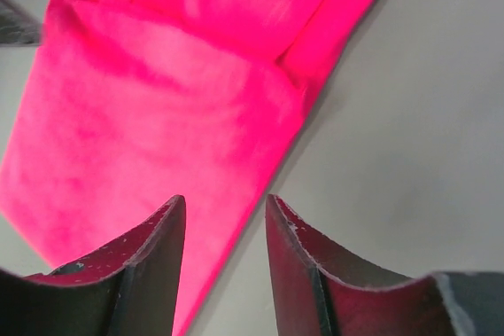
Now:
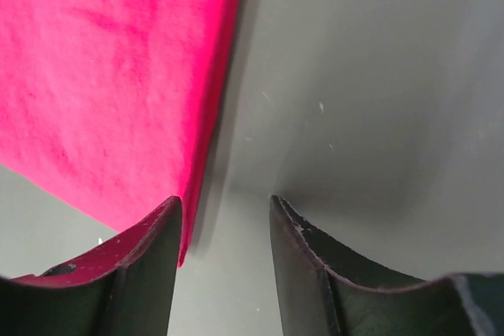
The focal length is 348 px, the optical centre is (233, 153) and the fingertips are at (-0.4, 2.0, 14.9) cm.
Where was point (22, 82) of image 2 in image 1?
[86, 217]
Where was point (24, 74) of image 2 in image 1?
[90, 213]
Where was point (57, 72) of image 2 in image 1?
[115, 218]
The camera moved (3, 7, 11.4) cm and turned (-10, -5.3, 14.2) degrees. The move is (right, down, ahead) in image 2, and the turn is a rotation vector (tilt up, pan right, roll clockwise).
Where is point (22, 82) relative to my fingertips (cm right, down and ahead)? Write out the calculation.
Same point in image 1: (86, 217)
Lens distortion: small
With the camera's turn undone = (86, 217) rotated by (10, 5.3, -14.2) degrees = (137, 183)
Disparity in x = 137 − 22 = 115 px
Pixels from centre = 137 − 233 = -96 px
Depth = (focal length × move right − pixels from centre × move ahead) ÷ disparity = (348 × 3 − (-96) × 11.4) ÷ 115 = (1044 − (-1094.4)) ÷ 115 = 2138.4 ÷ 115 = 18.6 cm
Right of the camera ≈ -11.5 cm
Down from the camera ≈ -3.9 cm
Offset = (right, down, depth) − fingertips = (-11.5, -3.9, 18.6) − (-0.4, 2.0, 14.9) = (-11.1, -5.9, 3.7) cm
Between the fingers? no
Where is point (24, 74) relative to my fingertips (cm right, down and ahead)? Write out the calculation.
Same point in image 1: (90, 213)
Lens distortion: small
With the camera's turn undone = (90, 213) rotated by (10, 5.3, -14.2) degrees = (139, 179)
Disparity in x = 139 − 24 = 115 px
Pixels from centre = 139 − 233 = -94 px
Depth = (focal length × move right − pixels from centre × move ahead) ÷ disparity = (348 × 3 − (-94) × 11.4) ÷ 115 = (1044 − (-1071.6)) ÷ 115 = 2115.6 ÷ 115 = 18.4 cm
Right of the camera ≈ -11.3 cm
Down from the camera ≈ -4.2 cm
Offset = (right, down, depth) − fingertips = (-11.3, -4.2, 18.4) − (-0.4, 2.0, 14.9) = (-10.9, -6.2, 3.5) cm
Between the fingers? no
